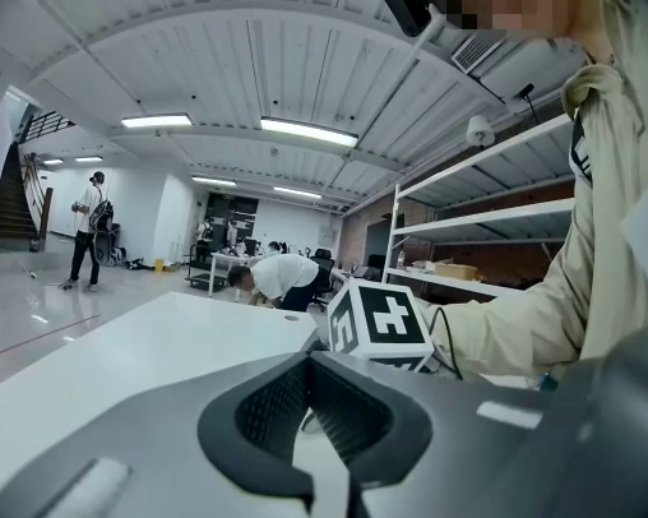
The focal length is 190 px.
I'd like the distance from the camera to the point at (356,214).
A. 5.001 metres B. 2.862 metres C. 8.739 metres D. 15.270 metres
A. 5.001 metres
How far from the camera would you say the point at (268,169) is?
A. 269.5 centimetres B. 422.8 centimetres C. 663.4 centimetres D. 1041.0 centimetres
B. 422.8 centimetres
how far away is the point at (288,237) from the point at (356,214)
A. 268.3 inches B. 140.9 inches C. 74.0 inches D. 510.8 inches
C. 74.0 inches
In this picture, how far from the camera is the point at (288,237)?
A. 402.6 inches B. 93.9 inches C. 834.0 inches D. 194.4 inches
D. 194.4 inches
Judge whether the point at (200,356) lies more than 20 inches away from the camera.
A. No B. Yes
A. No
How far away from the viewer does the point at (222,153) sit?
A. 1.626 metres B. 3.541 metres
B. 3.541 metres
